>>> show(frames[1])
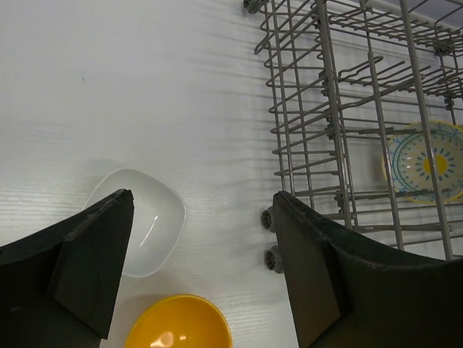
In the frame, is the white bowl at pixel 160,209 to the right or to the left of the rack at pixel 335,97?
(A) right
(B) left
B
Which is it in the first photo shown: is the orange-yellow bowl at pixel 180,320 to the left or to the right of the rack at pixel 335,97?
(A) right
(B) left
B
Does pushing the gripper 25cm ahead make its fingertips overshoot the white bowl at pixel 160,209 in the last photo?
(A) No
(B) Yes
B
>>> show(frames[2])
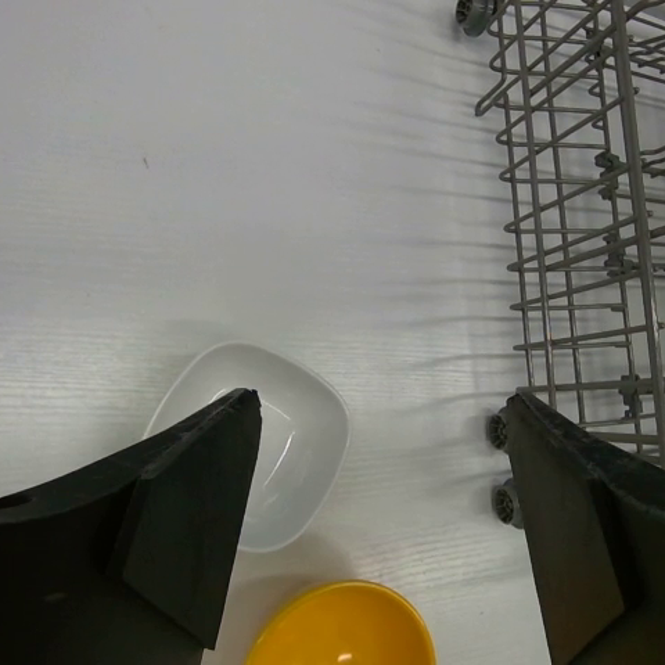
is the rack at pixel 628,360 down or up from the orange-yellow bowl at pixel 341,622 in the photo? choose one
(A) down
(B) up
B
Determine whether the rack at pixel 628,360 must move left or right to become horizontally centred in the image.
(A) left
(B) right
A
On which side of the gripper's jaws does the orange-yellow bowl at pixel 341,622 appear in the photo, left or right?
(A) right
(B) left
B
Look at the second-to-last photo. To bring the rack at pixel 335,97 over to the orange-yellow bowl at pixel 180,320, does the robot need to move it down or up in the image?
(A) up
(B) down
B
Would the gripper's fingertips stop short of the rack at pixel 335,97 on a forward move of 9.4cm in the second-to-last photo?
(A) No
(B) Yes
B
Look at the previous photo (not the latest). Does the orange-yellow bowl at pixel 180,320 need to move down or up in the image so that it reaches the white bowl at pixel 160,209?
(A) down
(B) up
B
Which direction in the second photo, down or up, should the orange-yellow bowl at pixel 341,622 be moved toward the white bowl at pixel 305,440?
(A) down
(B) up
B
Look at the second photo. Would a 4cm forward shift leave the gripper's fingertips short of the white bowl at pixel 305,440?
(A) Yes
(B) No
A
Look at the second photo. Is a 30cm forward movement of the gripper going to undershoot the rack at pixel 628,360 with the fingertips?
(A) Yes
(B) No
B
